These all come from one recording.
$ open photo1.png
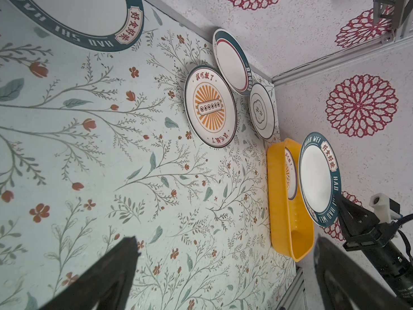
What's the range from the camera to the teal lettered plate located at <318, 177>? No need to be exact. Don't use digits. Forty-one centimetres.
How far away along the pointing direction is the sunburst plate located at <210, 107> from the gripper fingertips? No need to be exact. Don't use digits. Thirty-seven centimetres.
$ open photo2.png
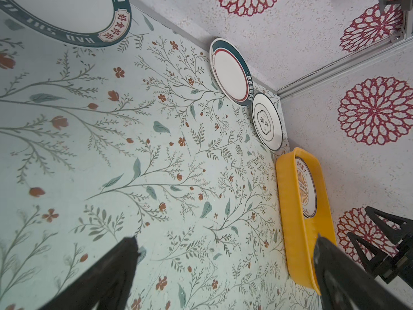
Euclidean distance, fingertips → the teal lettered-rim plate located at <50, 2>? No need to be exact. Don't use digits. Thirty-four centimetres.
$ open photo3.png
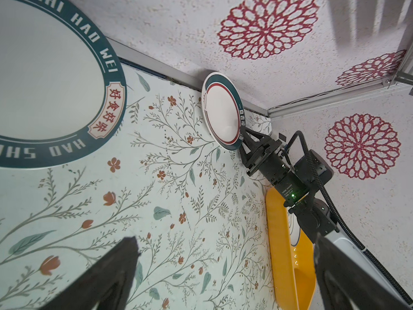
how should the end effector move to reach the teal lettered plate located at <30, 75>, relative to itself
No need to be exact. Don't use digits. Twenty centimetres to the left, six centimetres up and fourteen centimetres forward.
